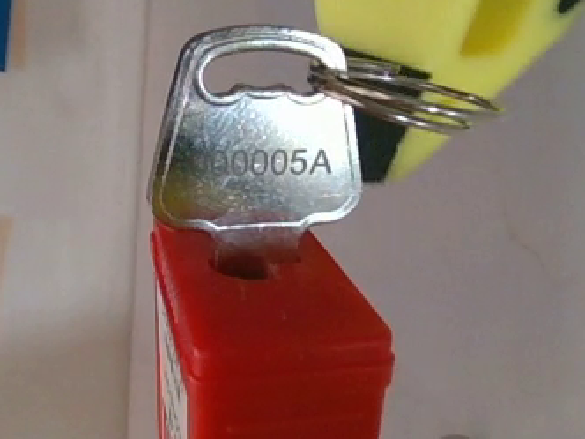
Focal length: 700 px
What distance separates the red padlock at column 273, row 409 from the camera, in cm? 6.5 cm
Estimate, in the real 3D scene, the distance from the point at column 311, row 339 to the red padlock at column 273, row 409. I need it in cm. 0.8 cm
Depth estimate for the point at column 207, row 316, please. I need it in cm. 6.7 cm
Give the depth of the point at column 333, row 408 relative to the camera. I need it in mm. 67 mm
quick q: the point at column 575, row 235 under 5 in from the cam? no
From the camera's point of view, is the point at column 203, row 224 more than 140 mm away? no
